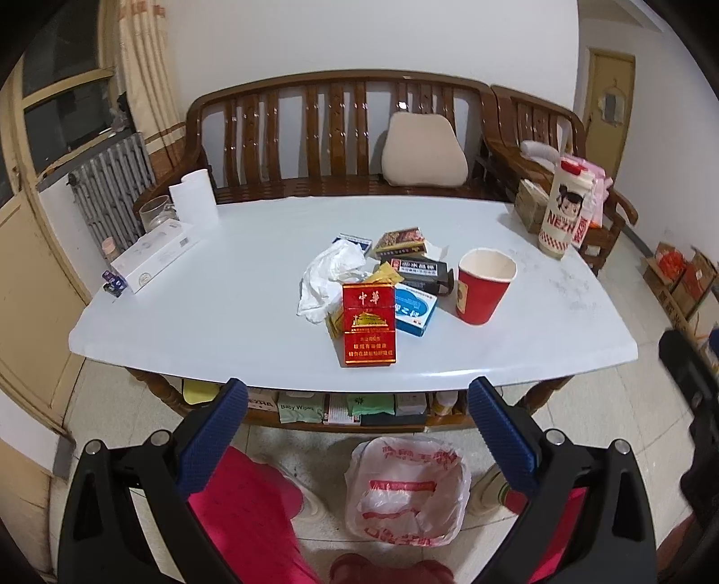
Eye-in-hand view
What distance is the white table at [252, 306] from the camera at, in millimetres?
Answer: about 382 millimetres
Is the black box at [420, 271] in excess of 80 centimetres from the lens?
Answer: no
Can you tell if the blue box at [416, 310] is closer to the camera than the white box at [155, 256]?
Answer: yes
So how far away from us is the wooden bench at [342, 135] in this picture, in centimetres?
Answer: about 120.9 centimetres
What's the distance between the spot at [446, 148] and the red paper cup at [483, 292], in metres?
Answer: about 1.128 metres
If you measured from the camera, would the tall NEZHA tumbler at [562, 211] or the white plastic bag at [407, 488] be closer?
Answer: the tall NEZHA tumbler
